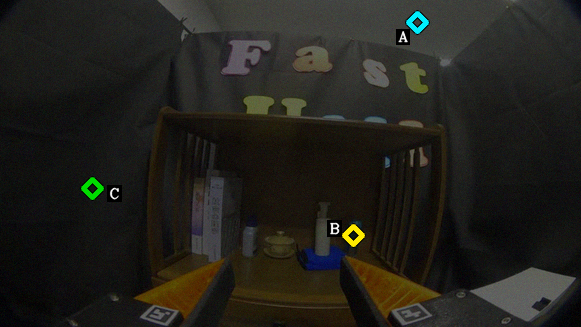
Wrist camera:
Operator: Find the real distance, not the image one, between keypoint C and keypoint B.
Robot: About 101.6 centimeters, straight-line.
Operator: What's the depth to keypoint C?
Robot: 68.5 centimeters from the camera.
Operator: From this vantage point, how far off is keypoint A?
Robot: Close to 170.4 centimeters.
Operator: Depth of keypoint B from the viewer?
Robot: Somewhere near 58.8 centimeters.
